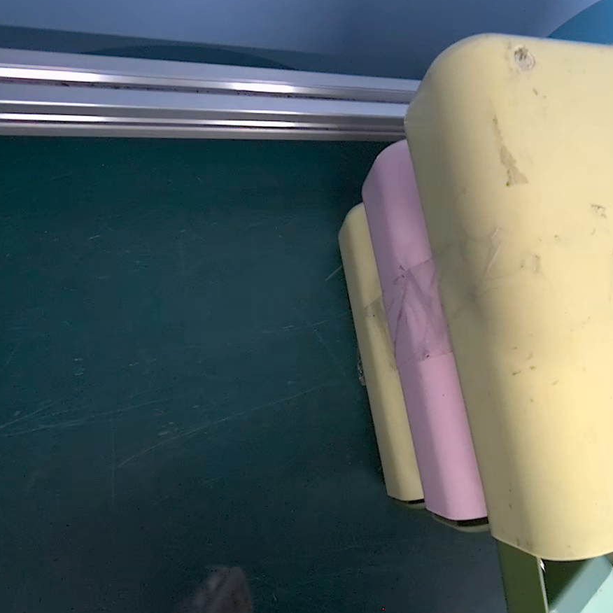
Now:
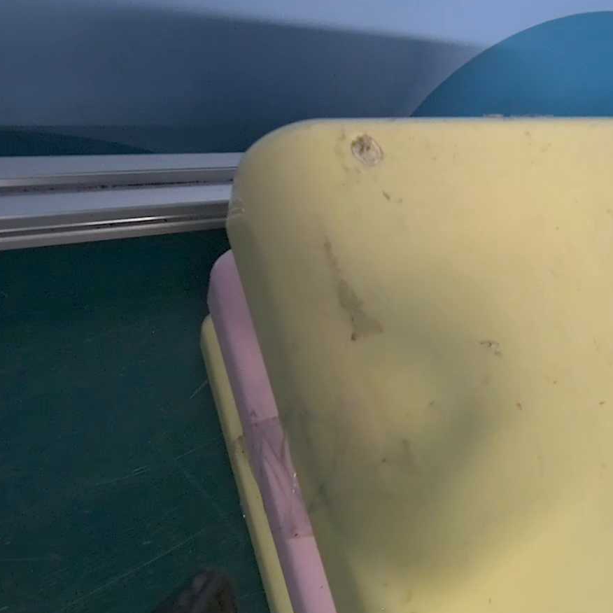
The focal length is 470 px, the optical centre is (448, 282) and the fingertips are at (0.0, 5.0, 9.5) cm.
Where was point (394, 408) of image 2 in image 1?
[531, 234]
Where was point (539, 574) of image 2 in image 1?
out of view
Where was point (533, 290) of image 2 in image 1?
out of view
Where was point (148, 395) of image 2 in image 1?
[296, 272]
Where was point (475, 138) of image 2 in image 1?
[600, 59]
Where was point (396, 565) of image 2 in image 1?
[524, 334]
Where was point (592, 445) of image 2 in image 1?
out of view
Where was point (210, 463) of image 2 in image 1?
[337, 333]
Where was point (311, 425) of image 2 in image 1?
[470, 245]
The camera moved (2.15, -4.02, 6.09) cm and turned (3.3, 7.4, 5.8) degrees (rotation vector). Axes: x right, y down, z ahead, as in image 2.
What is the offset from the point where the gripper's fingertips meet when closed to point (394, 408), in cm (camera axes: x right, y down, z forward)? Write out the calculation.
Match in image 1: (531, 234)
Lens distortion: small, but non-square pixels can throw off triangulation
Estimated depth ≈ 12.7 cm
Right of the camera ≈ -1.5 cm
Down from the camera ≈ 3.2 cm
Offset = (right, down, depth) - fingertips = (-1.5, 3.2, 12.7) - (0.0, 5.0, 9.5) = (-1.5, -1.8, 3.2) cm
Between the fingers? no
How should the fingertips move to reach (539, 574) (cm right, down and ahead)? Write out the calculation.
Match in image 1: out of view, so can't triangulate
Estimated depth ≈ 13.1 cm
Right of the camera ≈ 2.5 cm
Down from the camera ≈ 7.6 cm
Offset = (right, down, depth) - fingertips = (2.5, 7.6, 13.1) - (0.0, 5.0, 9.5) = (2.5, 2.6, 3.6) cm
Between the fingers? no
